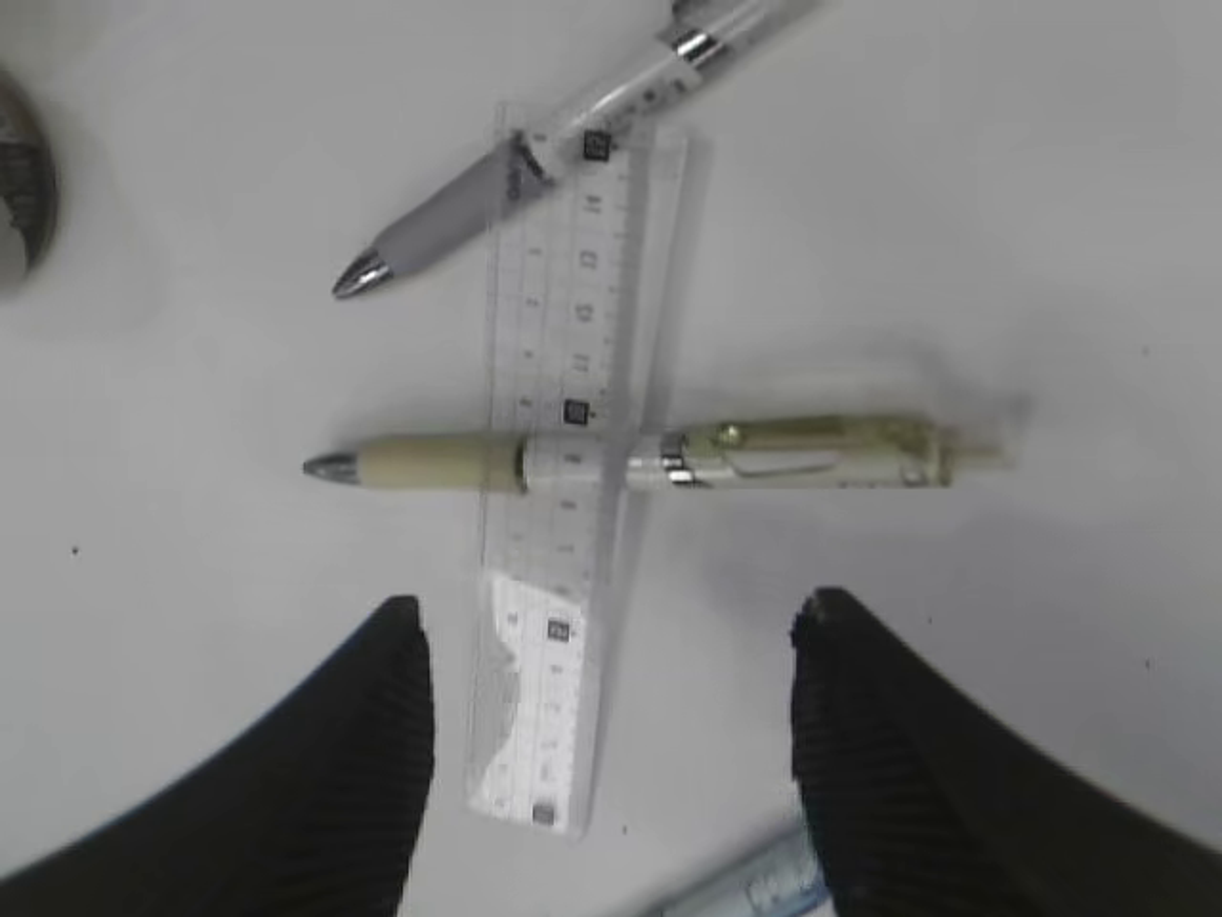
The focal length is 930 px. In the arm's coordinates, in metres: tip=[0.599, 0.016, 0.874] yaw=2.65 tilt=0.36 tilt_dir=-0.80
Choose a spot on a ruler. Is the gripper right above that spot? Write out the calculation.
Ruler: at (566, 575)
Where the gripper would land: (721, 441)
Error right in the picture ~ -0.034 m
Error up in the picture ~ -0.035 m
Picture right, in the arm's axes = (cos(yaw), sin(yaw)) = (cos(2.65), sin(2.65)) = (-0.882, 0.472)
Picture up, in the arm's axes = (-sin(yaw), cos(yaw)) = (-0.472, -0.882)
Move = error right * picture right + error up * picture up = -0.034 * (-0.882, 0.472) + (-0.035) * (-0.472, -0.882) = (0.047, 0.015) m
Target = tip + move = (0.599, 0.016) + (0.047, 0.015) = (0.646, 0.031) m
Length of the move = sqrt(0.047**2 + 0.015**2) = 0.049 m
Lined up (within 0.02 m)? 0.049 >= 0.02, so no
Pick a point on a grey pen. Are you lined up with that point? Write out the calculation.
Grey pen: at (554, 155)
Where the gripper would land: (721, 441)
Error right in the picture ~ -0.038 m
Error up in the picture ~ 0.054 m
Picture right, in the arm's axes = (cos(yaw), sin(yaw)) = (cos(2.65), sin(2.65)) = (-0.882, 0.472)
Picture up, in the arm's axes = (-sin(yaw), cos(yaw)) = (-0.472, -0.882)
Move = error right * picture right + error up * picture up = -0.038 * (-0.882, 0.472) + 0.054 * (-0.472, -0.882) = (0.008, -0.066) m
Target = tip + move = (0.599, 0.016) + (0.008, -0.066) = (0.607, -0.050) m
Length of the move = sqrt(0.008**2 + (-0.066)**2) = 0.066 m
Lined up (within 0.02 m)? 0.066 >= 0.02, so no
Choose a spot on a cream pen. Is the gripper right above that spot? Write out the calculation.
Cream pen: at (652, 459)
Where the gripper would land: (721, 441)
Error right in the picture ~ -0.015 m
Error up in the picture ~ -0.006 m
Picture right, in the arm's axes = (cos(yaw), sin(yaw)) = (cos(2.65), sin(2.65)) = (-0.882, 0.472)
Picture up, in the arm's axes = (-sin(yaw), cos(yaw)) = (-0.472, -0.882)
Move = error right * picture right + error up * picture up = -0.015 * (-0.882, 0.472) + (-0.006) * (-0.472, -0.882) = (0.016, -0.002) m
Target = tip + move = (0.599, 0.016) + (0.016, -0.002) = (0.615, 0.014) m
Length of the move = sqrt(0.016**2 + (-0.002)**2) = 0.016 m
Lined up (within 0.02 m)? 0.016 < 0.02, so yes
